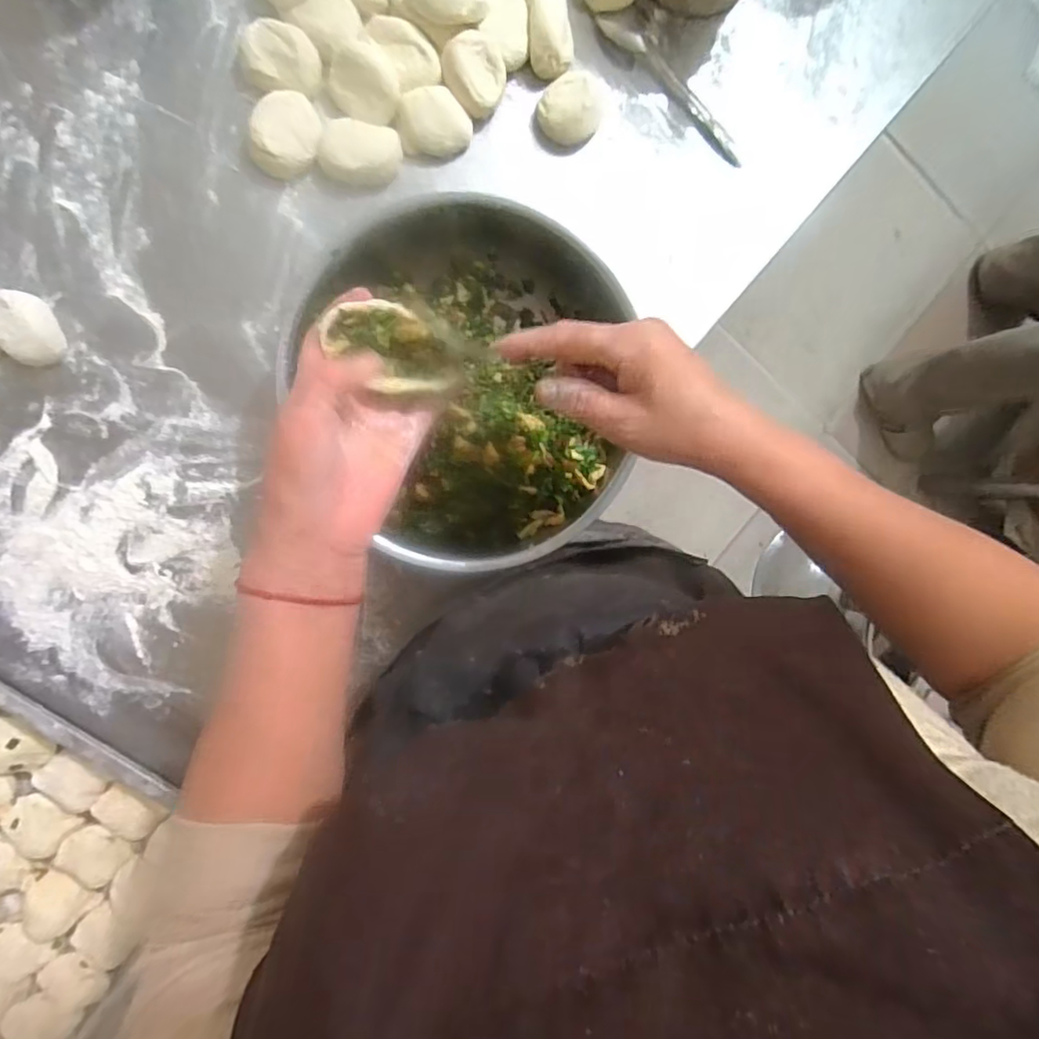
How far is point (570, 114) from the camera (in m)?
0.452
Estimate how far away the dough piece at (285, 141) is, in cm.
43.7
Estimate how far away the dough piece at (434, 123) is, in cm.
45.6
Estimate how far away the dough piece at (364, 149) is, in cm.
44.5
